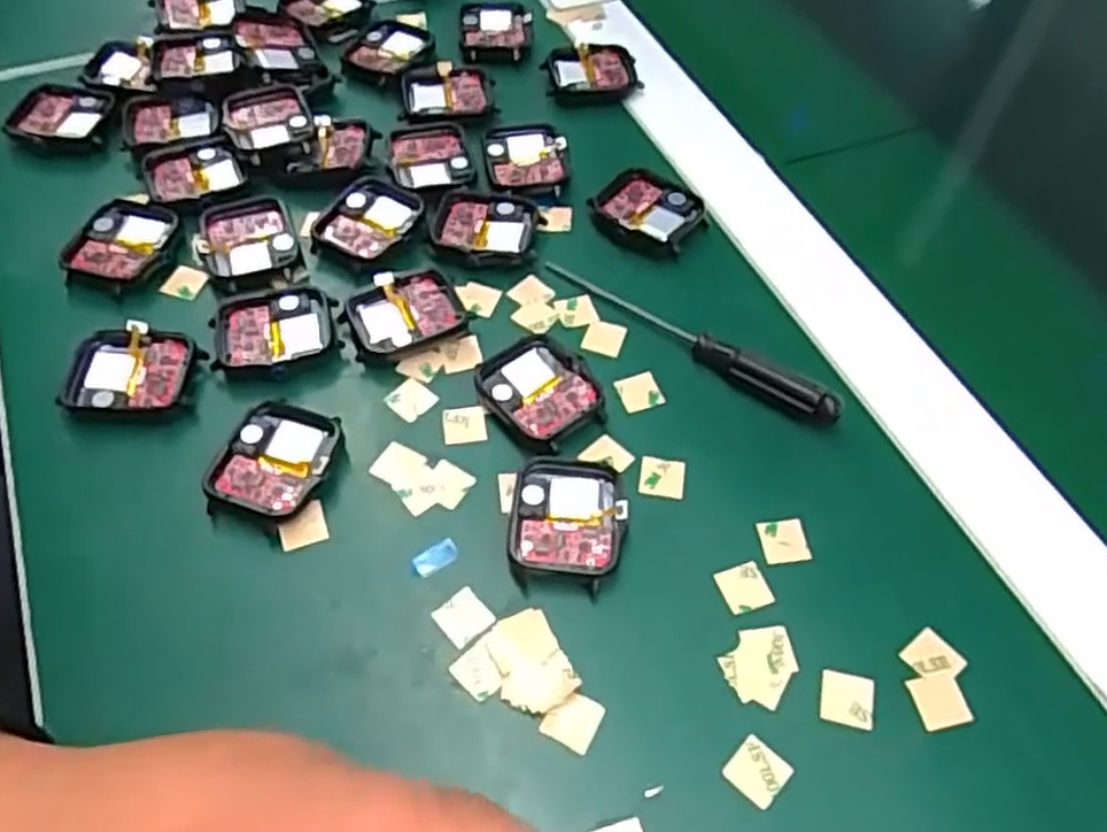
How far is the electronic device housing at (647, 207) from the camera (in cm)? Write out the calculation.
Endpoints: (599, 191), (690, 234)
Real size ≈ 4.4 cm
Size in the image = √((690 − 599)² + (234 − 191)²) = 101 px
Focal length ≈ 860 px
Distance from the camera = focal length × real size ÷ size in the image = 860 × 4.4 ÷ 101 = 37.5 cm
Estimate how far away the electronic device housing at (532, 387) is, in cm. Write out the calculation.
Endpoints: (495, 354), (556, 453)
Real size ≈ 4.4 cm
Size in the image = √((556 − 495)² + (453 − 354)²) = 116 px
Distance from the camera = focal length × real size ÷ size in the image = 860 × 4.4 ÷ 116 = 32.6 cm
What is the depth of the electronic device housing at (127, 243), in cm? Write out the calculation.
Endpoints: (61, 250), (175, 250)
Real size ≈ 4.8 cm
Size in the image = 175 − 61 = 114 px
Distance from the camera = focal length × real size ÷ size in the image = 860 × 4.8 ÷ 114 = 36.2 cm
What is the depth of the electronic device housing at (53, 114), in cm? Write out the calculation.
Endpoints: (11, 111), (108, 124)
Real size ≈ 4.6 cm
Size in the image = √((108 − 11)² + (124 − 111)²) = 98 px
Distance from the camera = focal length × real size ÷ size in the image = 860 × 4.6 ÷ 98 = 40.4 cm
